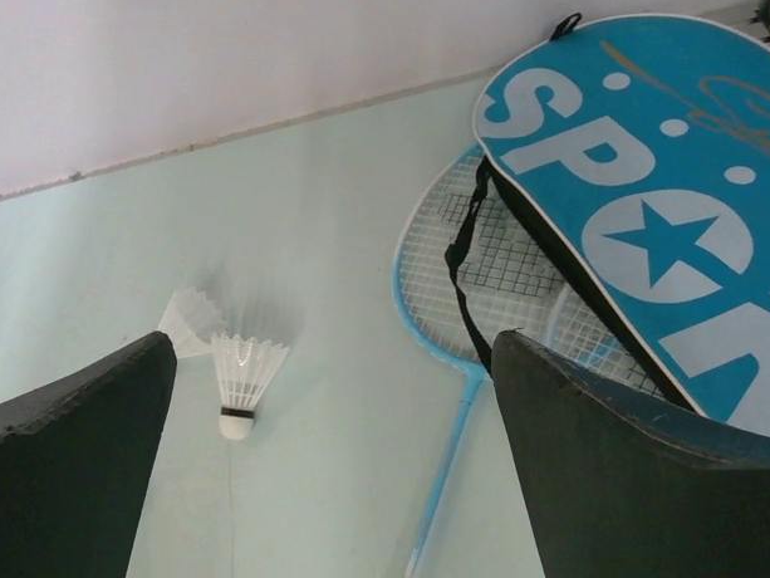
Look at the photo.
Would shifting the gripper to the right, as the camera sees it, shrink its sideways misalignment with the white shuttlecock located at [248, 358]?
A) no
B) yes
A)
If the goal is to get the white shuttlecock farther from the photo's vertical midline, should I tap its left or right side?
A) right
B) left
A)
